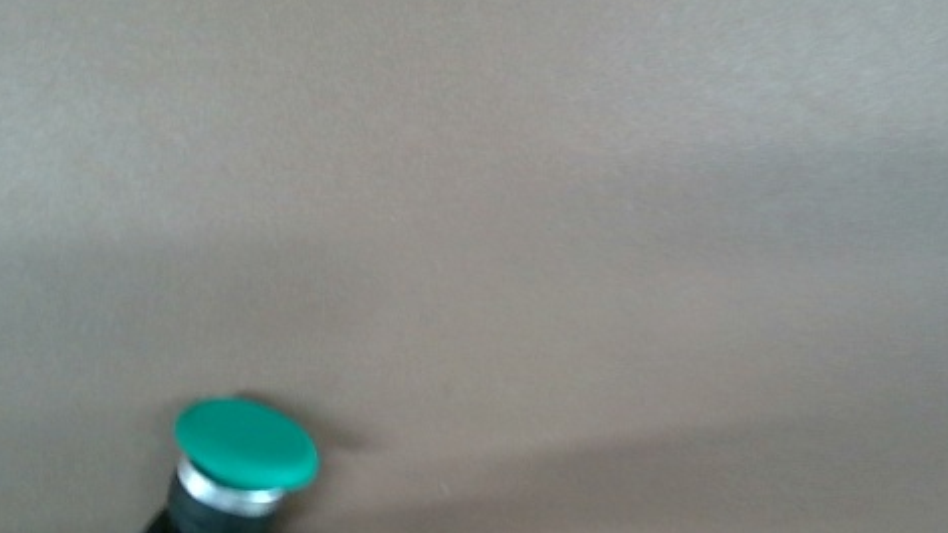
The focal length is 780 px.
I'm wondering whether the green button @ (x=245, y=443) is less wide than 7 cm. Yes
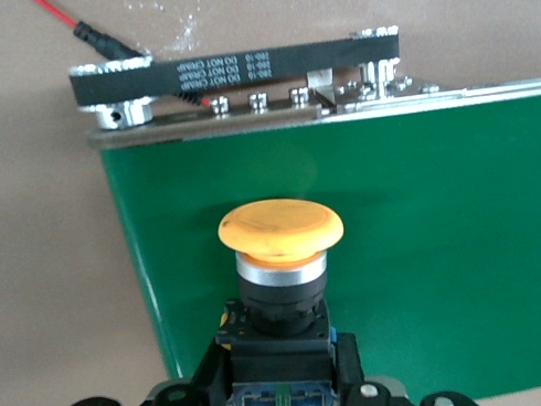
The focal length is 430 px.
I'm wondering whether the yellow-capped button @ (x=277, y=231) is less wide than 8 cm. Yes
